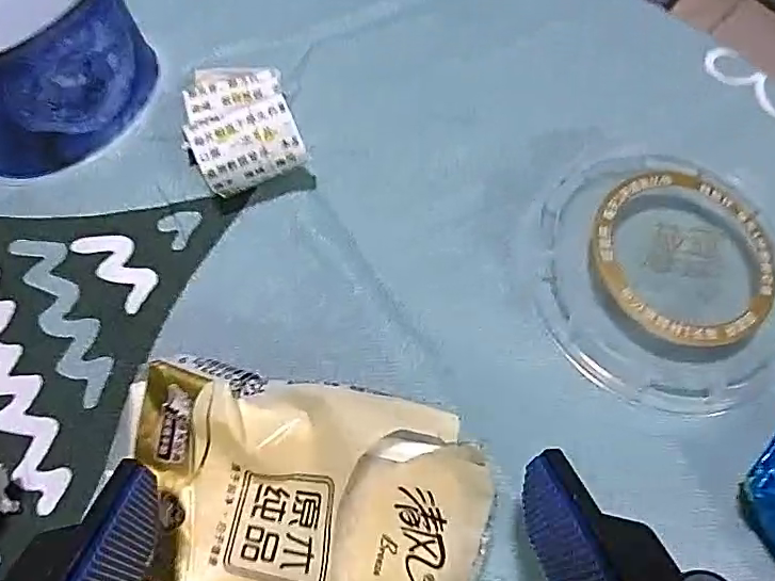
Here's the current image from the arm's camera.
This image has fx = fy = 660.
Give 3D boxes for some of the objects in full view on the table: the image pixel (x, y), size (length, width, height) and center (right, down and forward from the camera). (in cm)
- crumpled printed paper: [240, 132]; [4.8, 3.1, 2.7]; [-4.5, -5.1, 19.4] cm

